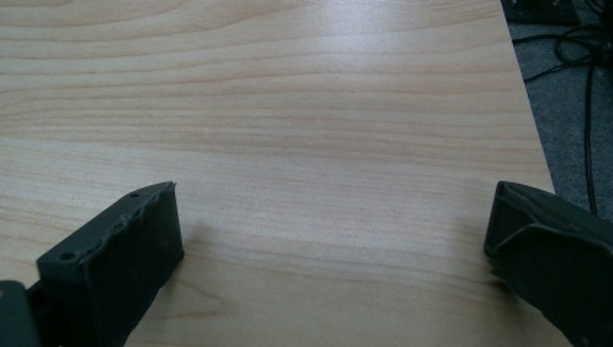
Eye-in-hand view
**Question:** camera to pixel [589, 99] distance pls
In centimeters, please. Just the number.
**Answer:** 91

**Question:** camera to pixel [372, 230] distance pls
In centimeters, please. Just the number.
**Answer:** 10

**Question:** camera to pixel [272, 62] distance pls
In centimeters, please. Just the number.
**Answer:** 13

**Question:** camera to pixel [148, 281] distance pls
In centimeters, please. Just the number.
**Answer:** 7

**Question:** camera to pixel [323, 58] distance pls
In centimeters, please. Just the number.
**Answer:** 13

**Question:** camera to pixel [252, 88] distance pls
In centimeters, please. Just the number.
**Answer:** 12

